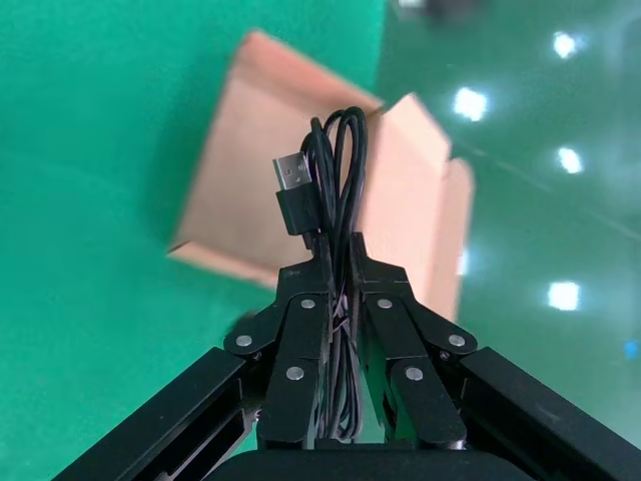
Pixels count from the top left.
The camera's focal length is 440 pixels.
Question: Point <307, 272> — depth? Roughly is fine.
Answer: 0.13 meters.

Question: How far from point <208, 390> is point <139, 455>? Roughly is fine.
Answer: 0.02 meters.

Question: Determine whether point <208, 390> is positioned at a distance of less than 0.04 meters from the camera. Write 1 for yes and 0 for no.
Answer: 0

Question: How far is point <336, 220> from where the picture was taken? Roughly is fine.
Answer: 0.15 meters.

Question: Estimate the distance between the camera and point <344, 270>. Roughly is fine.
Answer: 0.15 meters.

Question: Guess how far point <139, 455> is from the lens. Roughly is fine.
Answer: 0.07 meters.

